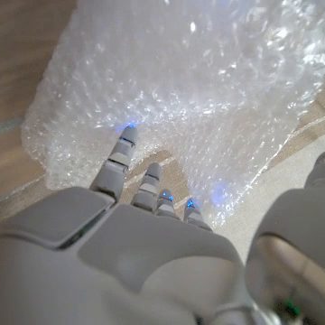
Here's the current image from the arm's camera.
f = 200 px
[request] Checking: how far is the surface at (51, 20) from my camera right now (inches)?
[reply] 5.1 in
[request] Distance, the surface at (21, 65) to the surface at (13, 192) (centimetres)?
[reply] 39.6 cm
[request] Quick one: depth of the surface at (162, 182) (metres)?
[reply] 0.527 m
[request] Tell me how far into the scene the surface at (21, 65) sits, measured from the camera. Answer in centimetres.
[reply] 15.4 cm
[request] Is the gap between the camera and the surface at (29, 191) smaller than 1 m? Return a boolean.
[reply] true
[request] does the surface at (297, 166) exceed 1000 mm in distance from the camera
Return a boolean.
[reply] false
